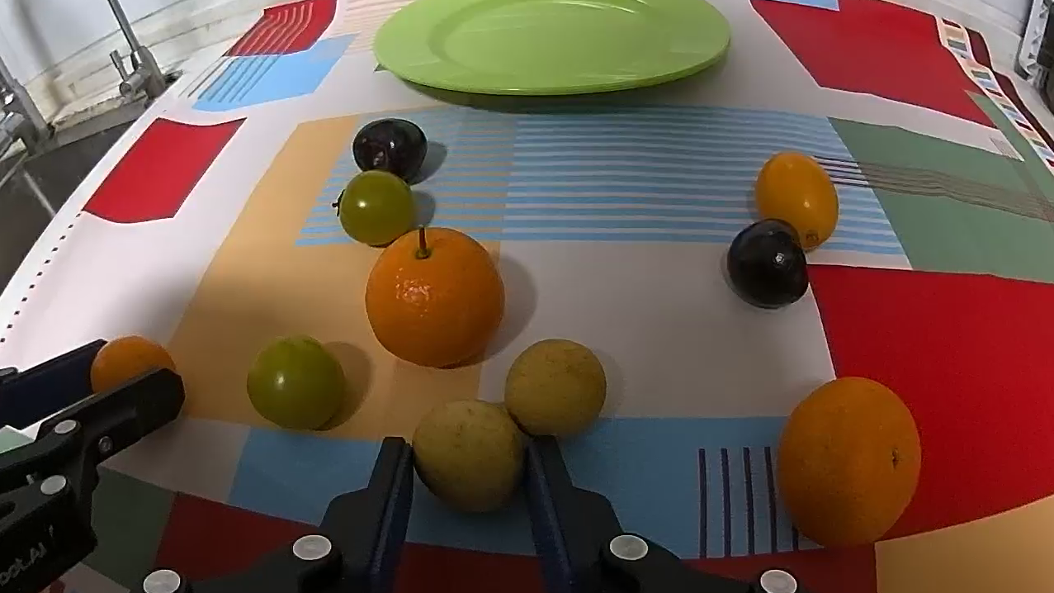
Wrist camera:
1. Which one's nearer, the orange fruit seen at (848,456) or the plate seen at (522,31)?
Looks like the orange fruit.
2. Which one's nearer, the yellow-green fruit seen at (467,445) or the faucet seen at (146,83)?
Looks like the yellow-green fruit.
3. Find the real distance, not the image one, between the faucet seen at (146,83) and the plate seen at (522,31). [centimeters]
Roughly 37.2 centimeters in a straight line.
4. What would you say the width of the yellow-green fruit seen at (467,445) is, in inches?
1.0 inches or so.
